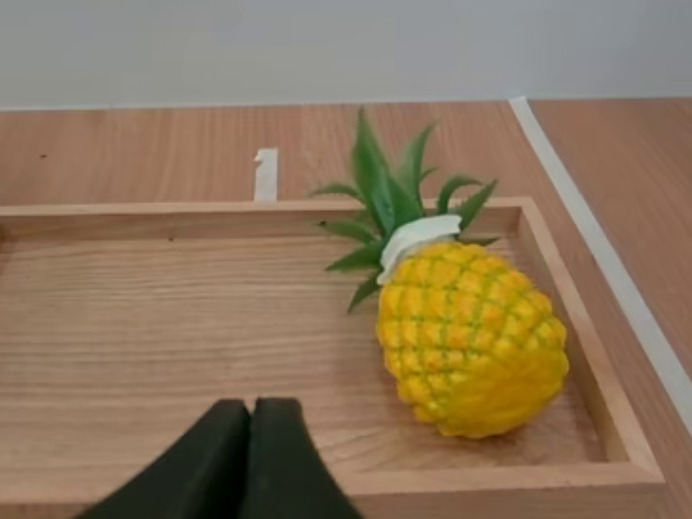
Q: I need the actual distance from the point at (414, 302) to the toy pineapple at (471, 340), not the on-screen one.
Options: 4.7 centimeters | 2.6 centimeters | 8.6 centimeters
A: 2.6 centimeters
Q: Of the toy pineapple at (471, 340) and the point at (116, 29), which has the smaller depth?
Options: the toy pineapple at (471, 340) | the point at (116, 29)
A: the toy pineapple at (471, 340)
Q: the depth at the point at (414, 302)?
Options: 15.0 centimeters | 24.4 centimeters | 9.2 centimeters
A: 24.4 centimeters
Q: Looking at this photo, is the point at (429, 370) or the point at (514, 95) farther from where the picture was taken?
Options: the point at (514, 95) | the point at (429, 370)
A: the point at (514, 95)
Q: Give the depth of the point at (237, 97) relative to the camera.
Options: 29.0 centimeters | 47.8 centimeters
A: 47.8 centimeters
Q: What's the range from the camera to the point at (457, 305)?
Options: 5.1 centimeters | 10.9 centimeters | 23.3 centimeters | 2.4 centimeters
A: 23.3 centimeters
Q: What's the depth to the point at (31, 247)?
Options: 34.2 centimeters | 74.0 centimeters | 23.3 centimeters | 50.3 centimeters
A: 34.2 centimeters
